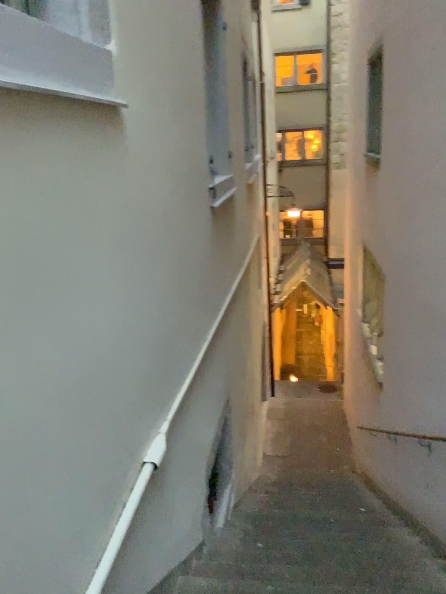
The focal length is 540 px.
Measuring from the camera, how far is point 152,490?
8.79 ft

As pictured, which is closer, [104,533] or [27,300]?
[27,300]

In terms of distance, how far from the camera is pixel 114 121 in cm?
210

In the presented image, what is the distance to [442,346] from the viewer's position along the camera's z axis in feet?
12.2

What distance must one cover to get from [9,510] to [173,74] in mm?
2528

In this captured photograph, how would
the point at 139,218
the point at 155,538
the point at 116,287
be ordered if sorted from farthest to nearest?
the point at 155,538 > the point at 139,218 > the point at 116,287

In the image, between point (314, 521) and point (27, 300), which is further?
point (314, 521)

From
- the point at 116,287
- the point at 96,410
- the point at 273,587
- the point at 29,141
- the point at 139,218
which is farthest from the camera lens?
the point at 273,587

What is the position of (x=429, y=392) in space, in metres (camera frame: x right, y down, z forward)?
(1.50, 0.69, 3.97)

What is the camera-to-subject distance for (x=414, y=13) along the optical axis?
398 cm

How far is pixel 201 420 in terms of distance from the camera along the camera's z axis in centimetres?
378

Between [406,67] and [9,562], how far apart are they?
13.9 ft

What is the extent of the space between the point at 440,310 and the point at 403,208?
103cm

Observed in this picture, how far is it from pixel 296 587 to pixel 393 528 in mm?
1564

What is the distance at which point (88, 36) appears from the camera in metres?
1.90

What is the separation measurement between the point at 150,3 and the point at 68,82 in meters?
1.30

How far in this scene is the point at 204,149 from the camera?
418cm

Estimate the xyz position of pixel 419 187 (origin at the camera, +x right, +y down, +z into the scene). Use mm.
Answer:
(1446, -805, 3998)

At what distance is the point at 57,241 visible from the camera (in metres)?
1.60

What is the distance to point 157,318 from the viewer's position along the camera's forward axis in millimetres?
2742

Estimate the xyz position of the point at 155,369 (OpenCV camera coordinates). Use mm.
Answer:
(-337, 362, 2718)

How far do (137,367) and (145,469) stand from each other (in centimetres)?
48

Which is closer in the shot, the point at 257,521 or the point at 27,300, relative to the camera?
the point at 27,300
